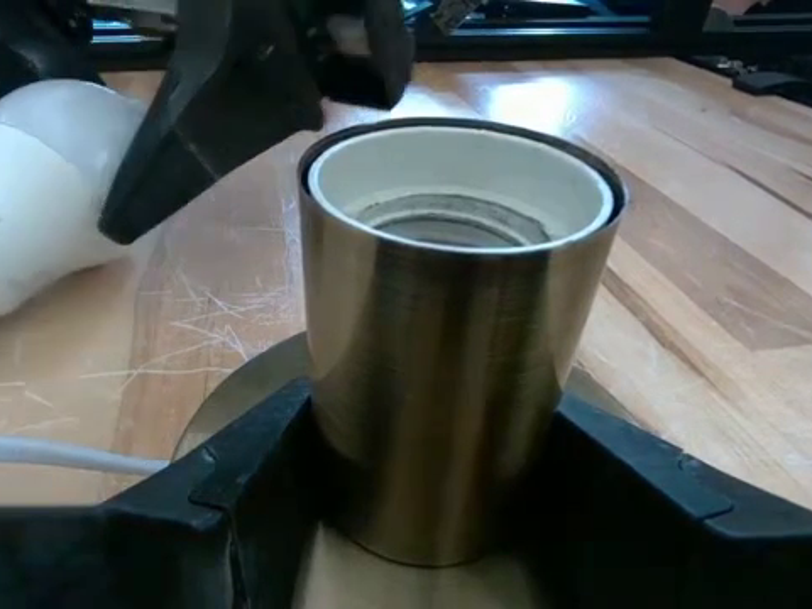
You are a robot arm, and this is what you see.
[request] For the grey metal socket tube at pixel 460,210, is its width over 0.6 in?
(A) Yes
(B) No
[reply] A
[request] How long is the grey metal socket tube at pixel 460,210 in reality?
(A) 6 in
(B) 13 in
(C) 30 in
(D) 3 in
[reply] D
[request] Compare the depth of the bulb at pixel 9,234 and the grey metal socket tube at pixel 460,210; which is closer to the camera?
(A) the bulb
(B) the grey metal socket tube
[reply] B
[request] Between the bulb at pixel 9,234 and the grey metal socket tube at pixel 460,210, how far is it?
(A) 10 in
(B) 5 in
[reply] B
